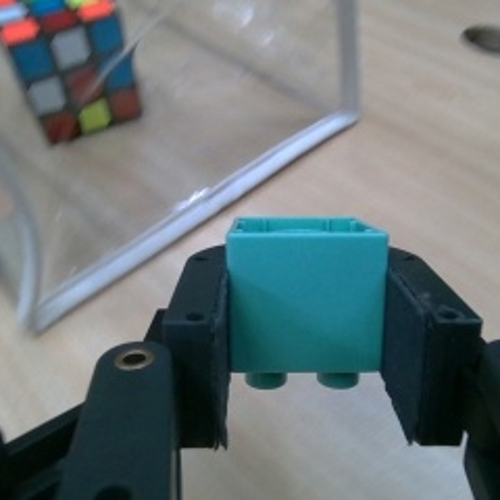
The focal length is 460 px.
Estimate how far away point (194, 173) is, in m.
0.229
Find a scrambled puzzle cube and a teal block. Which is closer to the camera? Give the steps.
Scrambled puzzle cube: pixel (61, 36), depth ≈ 20.7 cm
Teal block: pixel (307, 265), depth ≈ 8.9 cm
Compare the depths: 8.9 < 20.7
Answer: teal block
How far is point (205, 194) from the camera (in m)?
0.211
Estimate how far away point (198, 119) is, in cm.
26.1
